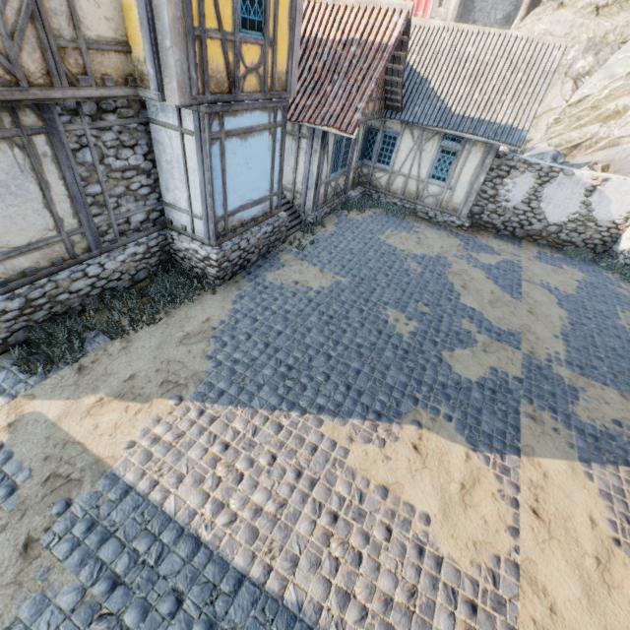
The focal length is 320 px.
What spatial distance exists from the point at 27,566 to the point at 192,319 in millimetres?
4589

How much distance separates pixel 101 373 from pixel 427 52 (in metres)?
15.4

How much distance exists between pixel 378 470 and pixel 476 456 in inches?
75.3

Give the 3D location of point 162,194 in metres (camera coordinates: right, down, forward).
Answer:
(-3.74, -2.96, 7.74)

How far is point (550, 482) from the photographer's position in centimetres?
548

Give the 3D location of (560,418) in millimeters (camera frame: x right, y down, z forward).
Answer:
(5129, 2169, 6578)

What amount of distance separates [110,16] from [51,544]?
7627 mm

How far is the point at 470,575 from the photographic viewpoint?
431 cm

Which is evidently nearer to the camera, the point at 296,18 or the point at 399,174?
the point at 296,18

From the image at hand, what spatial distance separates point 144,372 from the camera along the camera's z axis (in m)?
6.02

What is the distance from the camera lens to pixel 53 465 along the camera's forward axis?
462cm

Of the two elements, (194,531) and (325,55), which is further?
(325,55)

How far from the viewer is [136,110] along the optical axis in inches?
253

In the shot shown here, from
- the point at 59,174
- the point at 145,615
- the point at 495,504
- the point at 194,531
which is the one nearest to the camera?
the point at 145,615

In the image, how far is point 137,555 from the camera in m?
3.98

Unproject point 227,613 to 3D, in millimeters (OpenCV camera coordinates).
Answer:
(-1024, 3512, 3703)

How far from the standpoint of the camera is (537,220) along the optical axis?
1321cm

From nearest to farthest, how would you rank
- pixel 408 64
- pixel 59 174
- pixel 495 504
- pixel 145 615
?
pixel 145 615, pixel 495 504, pixel 59 174, pixel 408 64

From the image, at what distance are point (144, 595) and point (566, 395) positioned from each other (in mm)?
8544

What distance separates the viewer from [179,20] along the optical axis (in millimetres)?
5016

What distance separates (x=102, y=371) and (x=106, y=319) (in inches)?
59.2

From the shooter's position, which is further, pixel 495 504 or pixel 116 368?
pixel 116 368

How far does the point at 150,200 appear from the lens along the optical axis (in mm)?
7531
